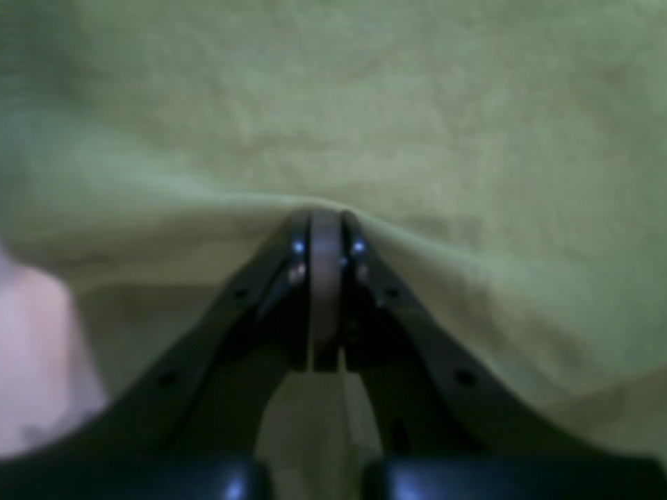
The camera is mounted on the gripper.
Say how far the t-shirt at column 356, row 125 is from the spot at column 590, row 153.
9.0 cm

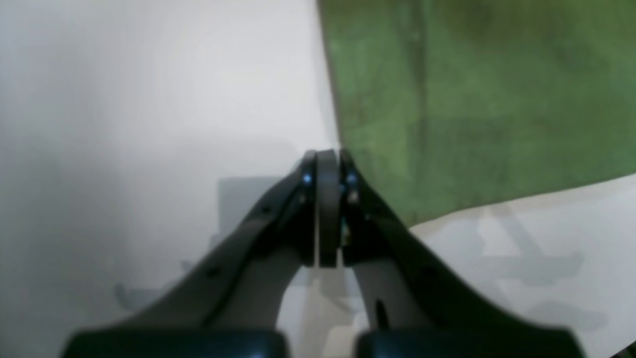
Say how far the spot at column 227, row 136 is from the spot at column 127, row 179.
5.6 cm

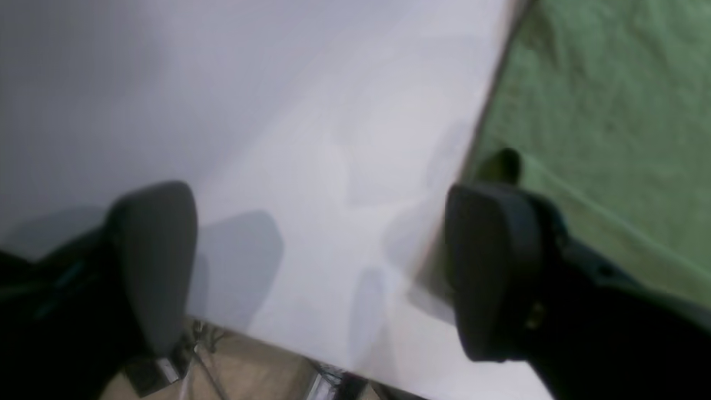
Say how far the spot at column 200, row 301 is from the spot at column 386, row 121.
11.6 cm

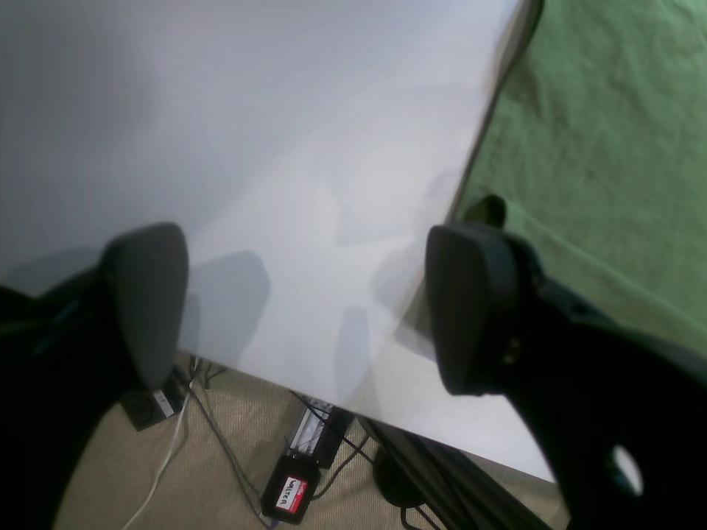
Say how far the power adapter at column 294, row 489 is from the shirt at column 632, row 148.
93.9 cm

